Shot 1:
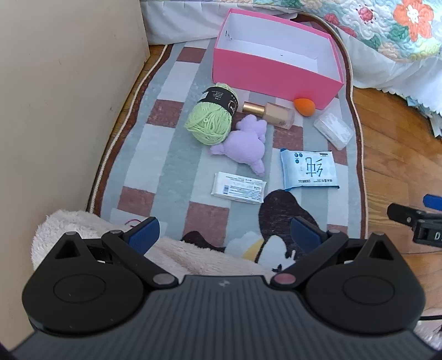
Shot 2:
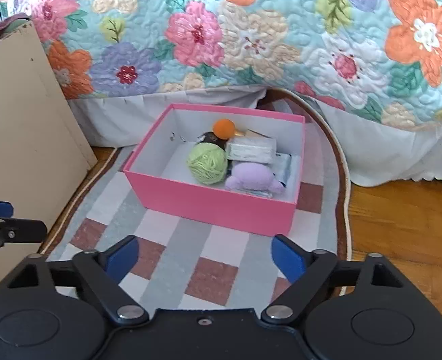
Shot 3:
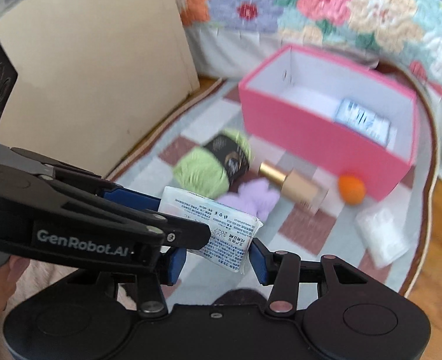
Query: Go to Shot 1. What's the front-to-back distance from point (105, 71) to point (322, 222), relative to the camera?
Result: About 0.05 m
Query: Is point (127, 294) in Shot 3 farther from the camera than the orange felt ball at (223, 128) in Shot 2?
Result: No
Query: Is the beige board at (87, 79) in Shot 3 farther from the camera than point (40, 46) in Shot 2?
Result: No
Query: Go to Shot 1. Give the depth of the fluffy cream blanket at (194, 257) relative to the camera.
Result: About 0.26 m
